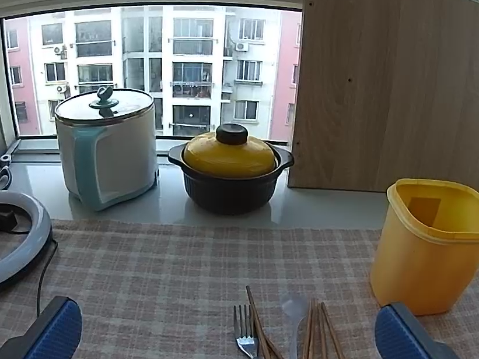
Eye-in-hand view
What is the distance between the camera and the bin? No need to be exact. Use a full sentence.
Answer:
The z-distance from the camera to the bin is 16 inches.
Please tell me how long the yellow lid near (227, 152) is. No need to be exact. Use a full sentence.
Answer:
The longest side of the yellow lid near (227, 152) is approximately 6 inches.
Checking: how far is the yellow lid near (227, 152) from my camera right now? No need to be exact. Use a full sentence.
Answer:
The camera is separated from the yellow lid near (227, 152) by 21 inches.
